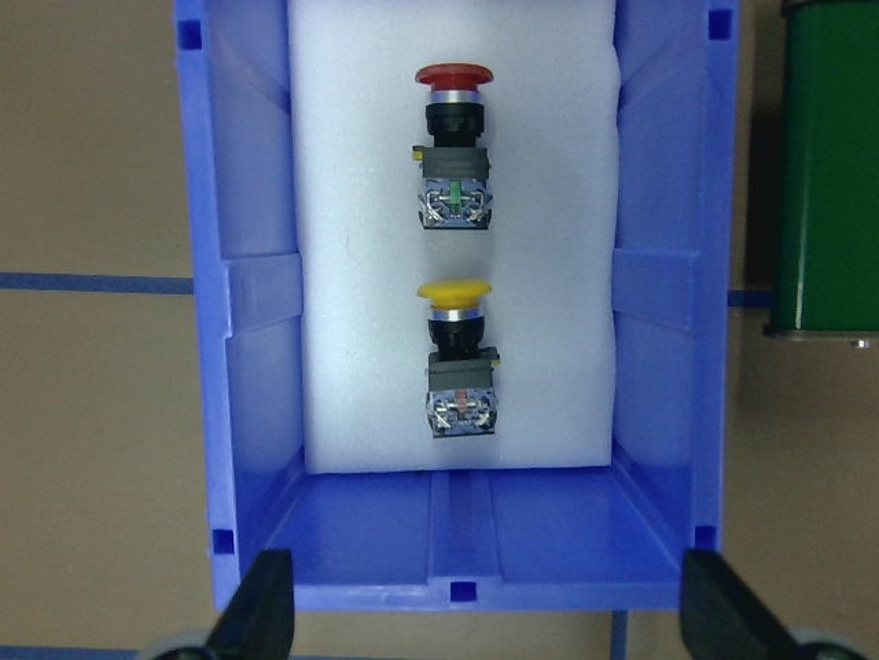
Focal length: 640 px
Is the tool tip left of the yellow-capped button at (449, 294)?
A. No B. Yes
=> A.
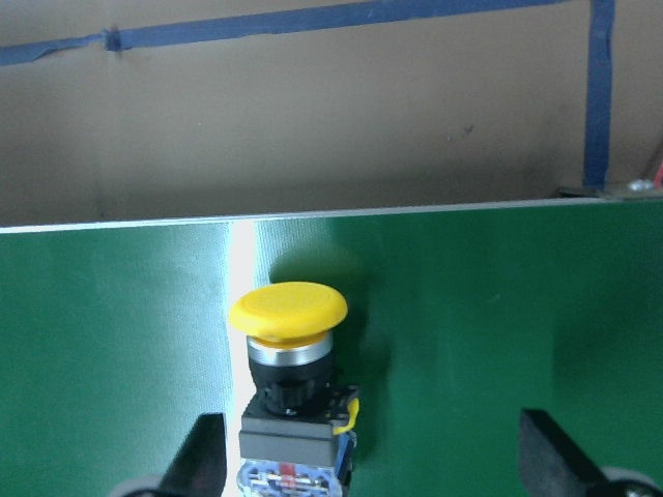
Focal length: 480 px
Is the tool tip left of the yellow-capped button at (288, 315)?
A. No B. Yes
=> A.
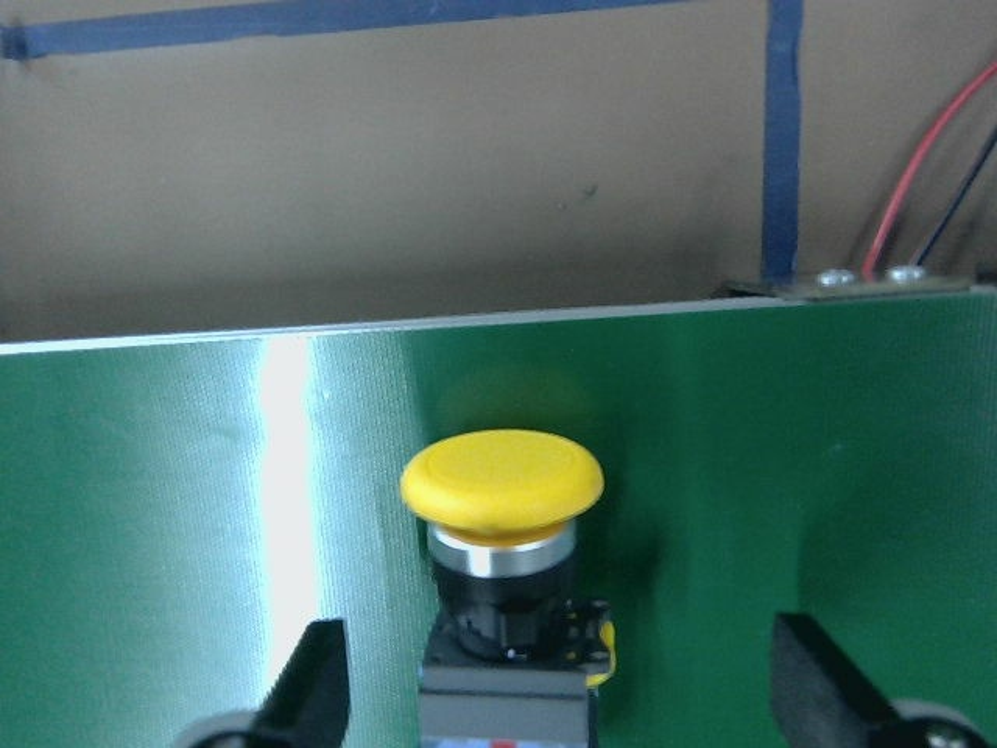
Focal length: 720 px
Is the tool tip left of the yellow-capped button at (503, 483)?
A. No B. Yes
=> A.
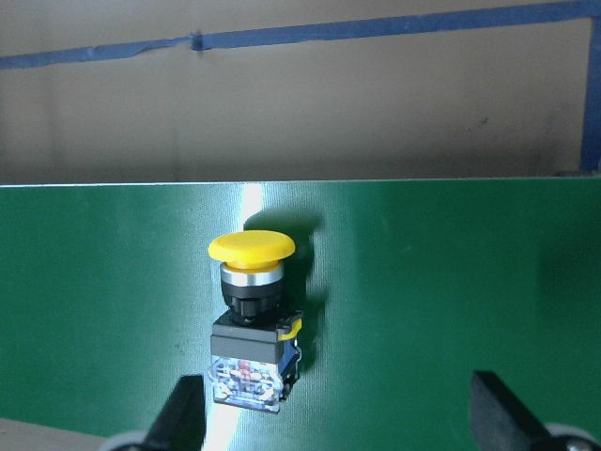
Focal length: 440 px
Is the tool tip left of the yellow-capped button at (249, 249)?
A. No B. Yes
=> A.
